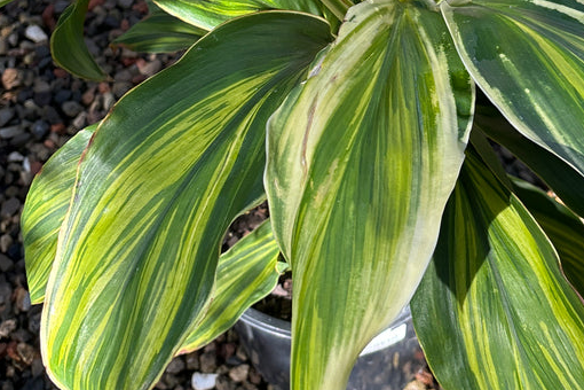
What's the depth to the small plastic nursery pot at (x=365, y=373), in centimetres? Digits only.
=> 118.4
What's the straight distance from the small plastic nursery pot at (x=365, y=373) over to the cordyline leaf at (x=361, y=192), in centimetres? Digits only.
=> 42.0
i need the depth for the cordyline leaf at (x=361, y=192)
In centimetres, please. Digits only.
=> 80.9
Give me the range from the camera to the point at (x=399, y=51). In centimetres, please. Digits only.
=> 88.3
